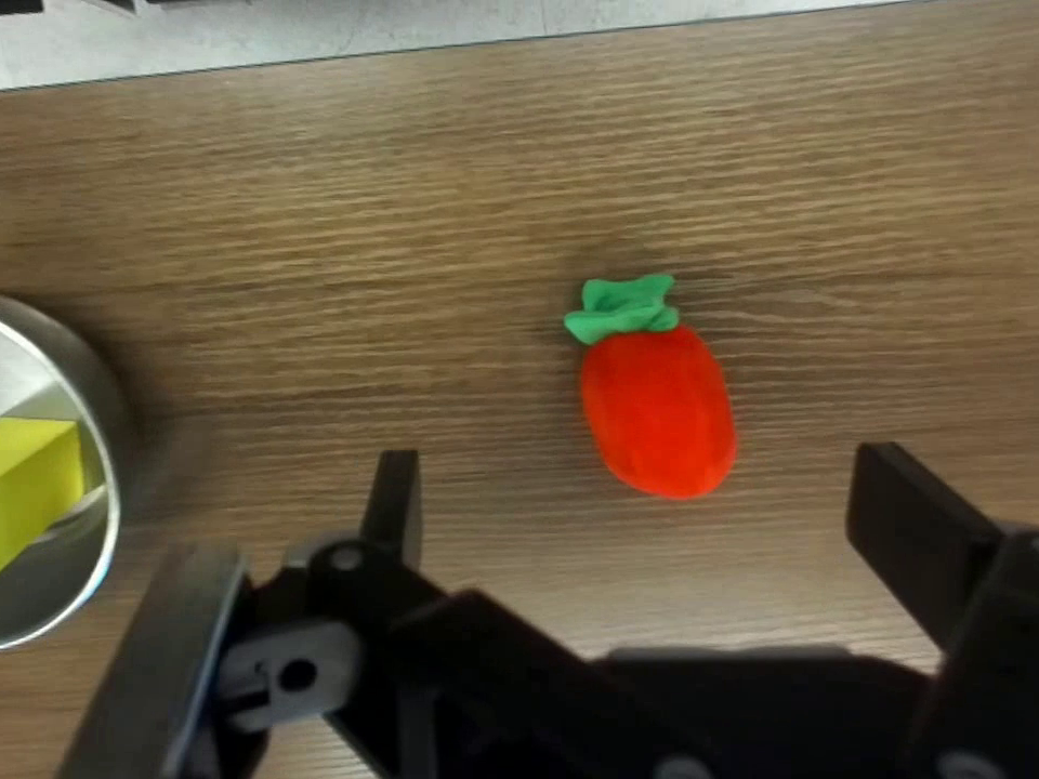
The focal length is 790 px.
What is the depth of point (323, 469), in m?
0.292
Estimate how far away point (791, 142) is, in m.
0.258
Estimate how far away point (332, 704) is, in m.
0.115
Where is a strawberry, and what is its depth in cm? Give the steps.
Pixel: (657, 409)
Opposite edges: (630, 282), (676, 497)
Apparent size = sqrt((676 - 630)^2 + (497 - 282)^2) = 220 px
True size: about 7.2 cm
Depth = focal length * true size / apparent size = 790 * 7.2 / 220 = 25.9 cm
